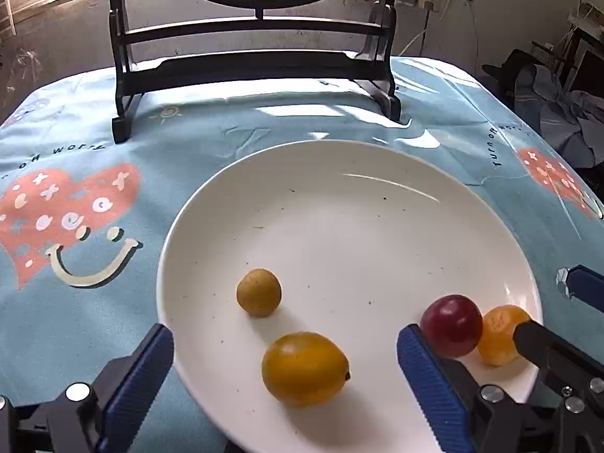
### how wide the small brown fruit at (259, 291) is?
(A) 0.026 metres
(B) 0.014 metres
(A)

### Which lies at the greater depth: the white plate at (364, 234) or the small brown fruit at (259, 291)?
(A) the small brown fruit
(B) the white plate
(B)

